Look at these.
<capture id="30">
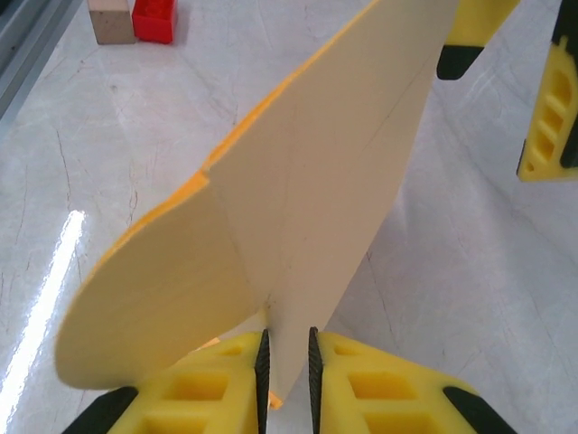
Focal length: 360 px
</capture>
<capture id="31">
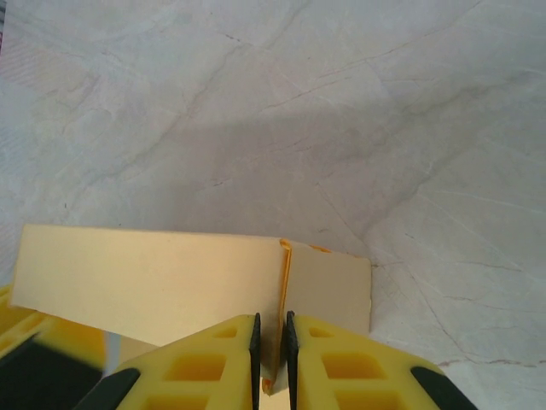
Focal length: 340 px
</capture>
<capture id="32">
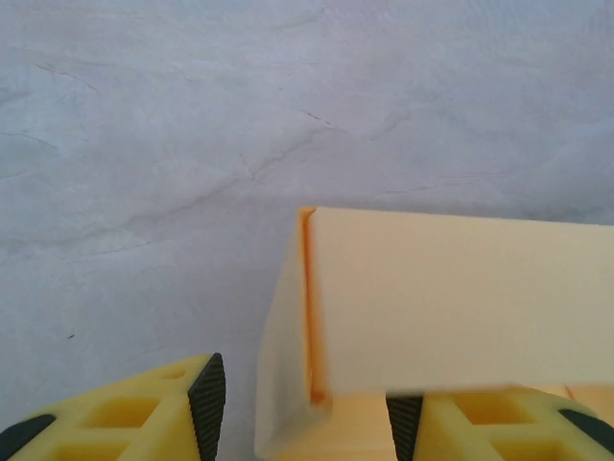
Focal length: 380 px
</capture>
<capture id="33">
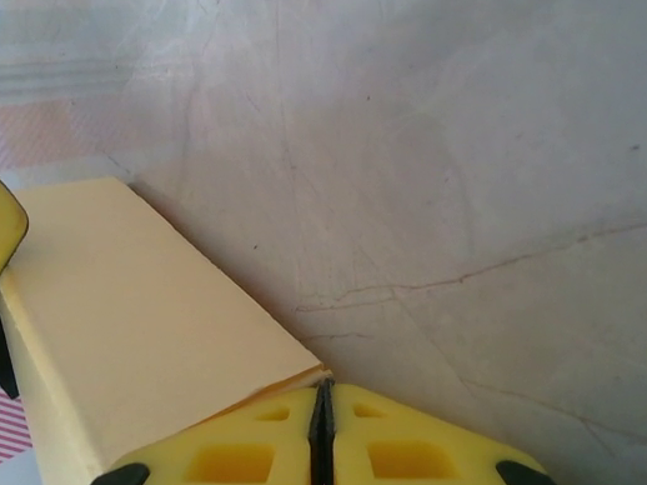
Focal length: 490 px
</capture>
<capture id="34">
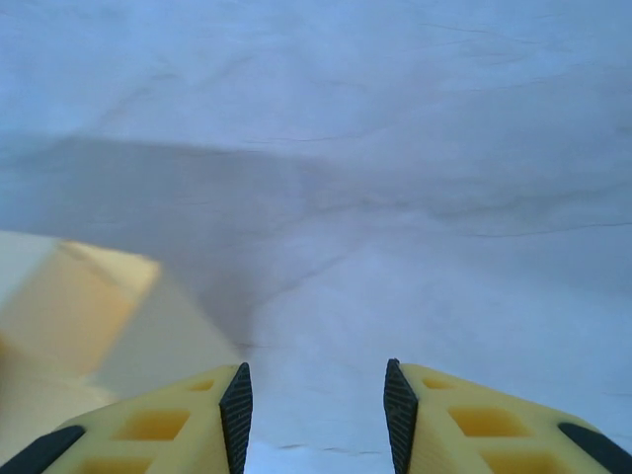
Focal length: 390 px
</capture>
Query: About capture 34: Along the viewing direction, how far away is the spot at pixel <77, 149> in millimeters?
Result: Looks like 274 mm.
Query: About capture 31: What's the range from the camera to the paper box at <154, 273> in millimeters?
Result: I'd say 118 mm.
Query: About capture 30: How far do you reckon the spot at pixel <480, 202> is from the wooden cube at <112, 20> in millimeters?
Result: Roughly 339 mm in a straight line.
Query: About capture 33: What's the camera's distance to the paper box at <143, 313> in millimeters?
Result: 107 mm, roughly.
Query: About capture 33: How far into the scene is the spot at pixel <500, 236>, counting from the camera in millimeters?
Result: Depth: 65 mm.
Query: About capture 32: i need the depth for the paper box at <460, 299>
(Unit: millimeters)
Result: About 79 mm.
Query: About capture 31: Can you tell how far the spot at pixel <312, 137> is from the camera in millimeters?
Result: Estimated at 207 mm.
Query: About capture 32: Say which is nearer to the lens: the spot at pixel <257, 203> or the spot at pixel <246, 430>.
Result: That would be the spot at pixel <246, 430>.
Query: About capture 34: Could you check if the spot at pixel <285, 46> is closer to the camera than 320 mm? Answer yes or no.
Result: yes
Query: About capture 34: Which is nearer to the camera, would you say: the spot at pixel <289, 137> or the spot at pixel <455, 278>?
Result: The spot at pixel <455, 278>, it seems.
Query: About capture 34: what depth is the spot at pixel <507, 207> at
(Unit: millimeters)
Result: Roughly 184 mm.
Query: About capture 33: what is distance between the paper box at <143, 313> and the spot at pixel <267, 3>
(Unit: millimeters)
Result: 69 mm
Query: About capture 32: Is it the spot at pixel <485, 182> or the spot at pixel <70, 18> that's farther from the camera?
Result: That would be the spot at pixel <70, 18>.
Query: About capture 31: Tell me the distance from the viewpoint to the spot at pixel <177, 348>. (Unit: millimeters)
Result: Looks like 70 mm.
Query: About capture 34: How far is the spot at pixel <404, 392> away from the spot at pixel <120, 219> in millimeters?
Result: 231 mm or so.
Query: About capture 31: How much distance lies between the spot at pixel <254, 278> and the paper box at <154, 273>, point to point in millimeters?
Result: Roughly 41 mm.
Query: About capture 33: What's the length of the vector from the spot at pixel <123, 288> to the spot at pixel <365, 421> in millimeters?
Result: I get 69 mm.
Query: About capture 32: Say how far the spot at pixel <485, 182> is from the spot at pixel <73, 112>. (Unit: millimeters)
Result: Approximately 269 mm.
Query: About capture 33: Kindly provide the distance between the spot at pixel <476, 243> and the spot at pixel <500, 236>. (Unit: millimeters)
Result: It's about 4 mm.
